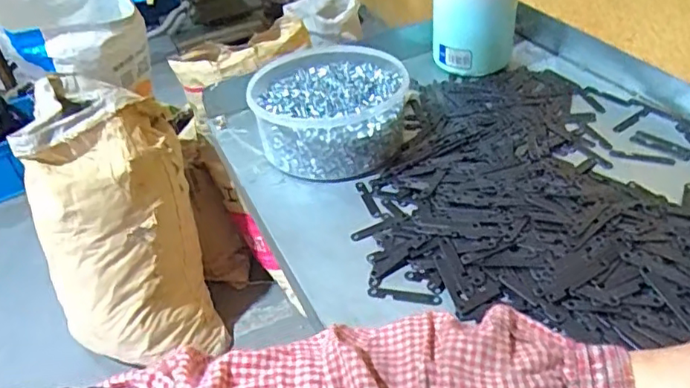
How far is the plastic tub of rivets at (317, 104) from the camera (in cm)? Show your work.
Edge pixels: (245, 91), (408, 91)
Real size ≈ 16.2 cm
Size in pixels = 408 - 245 = 163 px
Focal length ≈ 580 px
Distance from the camera = focal length * real size / size in pixels = 580 * 16.2 / 163 = 57.6 cm
